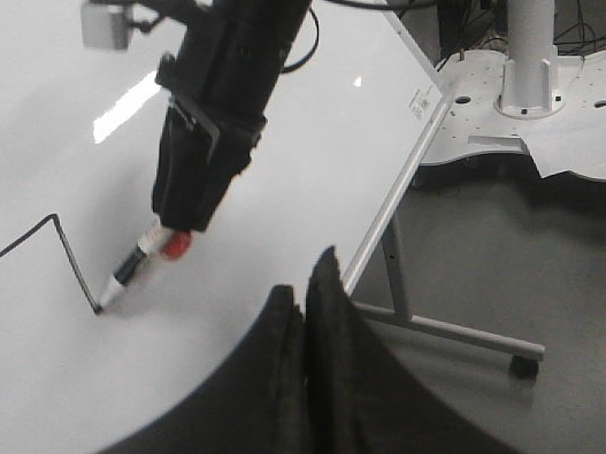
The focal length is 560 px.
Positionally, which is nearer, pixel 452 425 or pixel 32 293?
pixel 452 425

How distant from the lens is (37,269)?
0.391m

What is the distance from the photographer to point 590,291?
1.411 meters

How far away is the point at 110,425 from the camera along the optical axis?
15.62 inches

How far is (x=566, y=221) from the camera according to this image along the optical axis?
1.607m

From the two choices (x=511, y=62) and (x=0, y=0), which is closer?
(x=0, y=0)

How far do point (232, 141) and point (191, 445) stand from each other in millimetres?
273

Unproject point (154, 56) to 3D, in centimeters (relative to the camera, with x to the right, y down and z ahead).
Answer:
(-13.0, -14.9, 49.1)

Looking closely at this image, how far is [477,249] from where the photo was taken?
1.602 metres

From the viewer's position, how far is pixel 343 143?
0.619 metres

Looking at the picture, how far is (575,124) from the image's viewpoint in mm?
1694

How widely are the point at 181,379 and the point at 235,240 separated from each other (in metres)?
0.124

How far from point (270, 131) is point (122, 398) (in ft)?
0.907

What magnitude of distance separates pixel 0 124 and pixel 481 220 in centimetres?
148.9

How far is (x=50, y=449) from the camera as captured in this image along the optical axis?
0.370m

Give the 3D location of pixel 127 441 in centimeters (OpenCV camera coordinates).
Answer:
(-2.0, 2.4, 6.5)

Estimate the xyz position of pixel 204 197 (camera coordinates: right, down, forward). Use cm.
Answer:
(-6.7, -2.0, 38.3)

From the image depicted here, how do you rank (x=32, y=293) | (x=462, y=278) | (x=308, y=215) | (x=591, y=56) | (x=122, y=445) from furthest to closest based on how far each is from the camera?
1. (x=591, y=56)
2. (x=462, y=278)
3. (x=308, y=215)
4. (x=32, y=293)
5. (x=122, y=445)

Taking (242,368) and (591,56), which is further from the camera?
(591,56)

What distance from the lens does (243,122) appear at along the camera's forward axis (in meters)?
0.344

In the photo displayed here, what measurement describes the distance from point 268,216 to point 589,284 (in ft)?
3.887

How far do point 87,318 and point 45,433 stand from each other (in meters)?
0.075

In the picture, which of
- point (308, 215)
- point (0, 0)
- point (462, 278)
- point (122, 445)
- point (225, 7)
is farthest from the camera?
point (462, 278)
